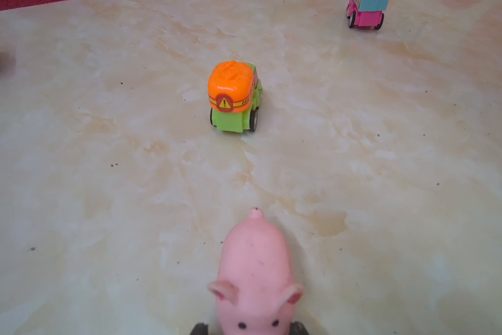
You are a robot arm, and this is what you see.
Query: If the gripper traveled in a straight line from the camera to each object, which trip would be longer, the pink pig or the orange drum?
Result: the orange drum
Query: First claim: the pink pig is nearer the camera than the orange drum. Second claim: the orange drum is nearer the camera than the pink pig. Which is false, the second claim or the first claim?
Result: the second claim
